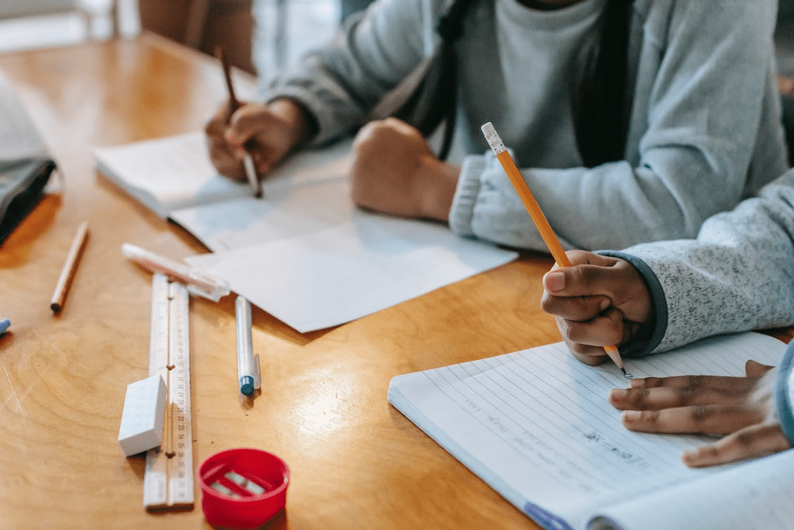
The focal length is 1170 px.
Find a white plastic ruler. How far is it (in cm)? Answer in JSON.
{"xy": [177, 412], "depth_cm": 70.8}
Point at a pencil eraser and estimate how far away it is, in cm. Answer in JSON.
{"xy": [143, 415], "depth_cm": 68.4}
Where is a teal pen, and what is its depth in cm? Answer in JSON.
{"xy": [246, 350], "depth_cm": 77.1}
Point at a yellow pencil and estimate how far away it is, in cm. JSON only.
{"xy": [536, 215], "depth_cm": 75.2}
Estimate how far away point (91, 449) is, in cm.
68.0
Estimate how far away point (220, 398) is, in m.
0.730
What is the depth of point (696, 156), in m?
0.907
